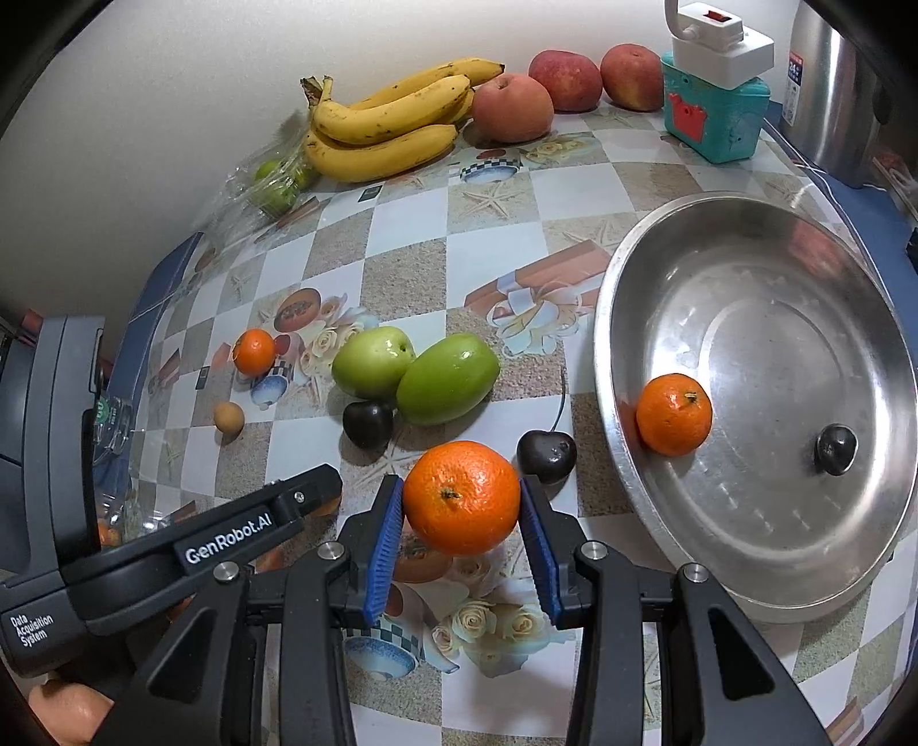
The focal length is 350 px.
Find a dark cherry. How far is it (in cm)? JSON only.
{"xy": [546, 457], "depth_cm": 14.8}
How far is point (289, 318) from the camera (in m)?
0.263
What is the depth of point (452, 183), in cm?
25.4
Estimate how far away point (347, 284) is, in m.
0.251
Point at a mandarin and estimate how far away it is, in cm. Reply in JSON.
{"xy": [460, 496], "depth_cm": 10.2}
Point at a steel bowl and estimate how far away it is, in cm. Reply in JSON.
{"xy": [728, 291], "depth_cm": 15.7}
